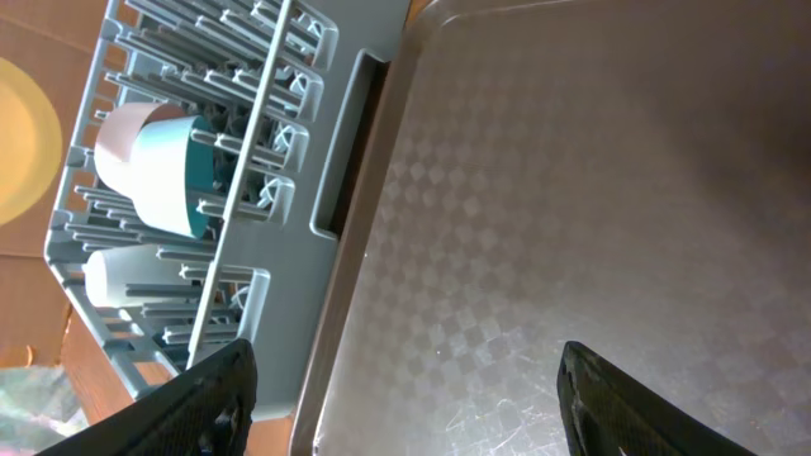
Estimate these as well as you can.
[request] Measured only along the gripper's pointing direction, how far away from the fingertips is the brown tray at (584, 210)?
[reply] ~0.140 metres
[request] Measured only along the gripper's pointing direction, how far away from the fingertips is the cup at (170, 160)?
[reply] ~0.262 metres
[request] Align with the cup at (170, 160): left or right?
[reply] left
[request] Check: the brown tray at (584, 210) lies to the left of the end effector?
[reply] no
